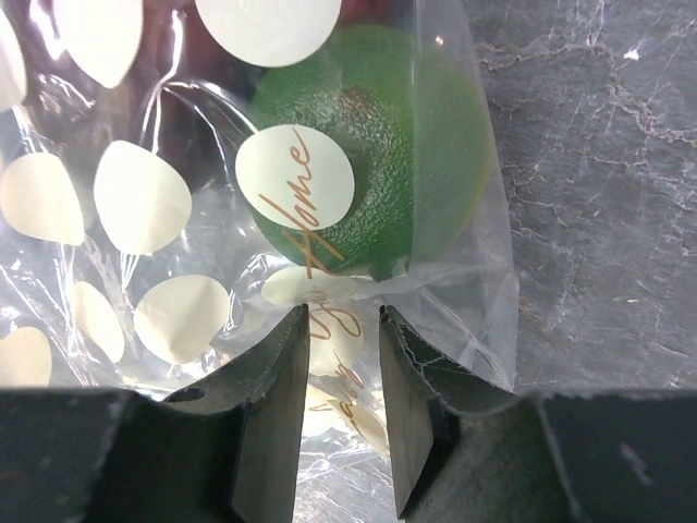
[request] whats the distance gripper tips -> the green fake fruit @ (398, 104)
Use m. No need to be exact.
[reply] 0.08
